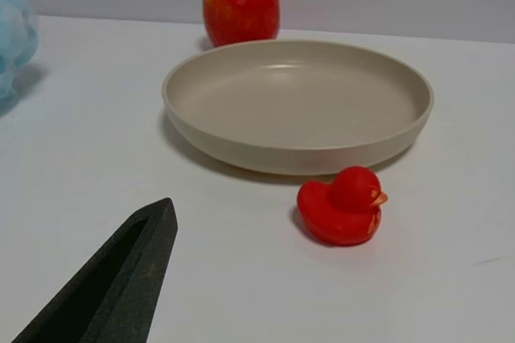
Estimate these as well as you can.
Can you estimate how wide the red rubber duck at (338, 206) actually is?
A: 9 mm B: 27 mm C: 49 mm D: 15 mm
C
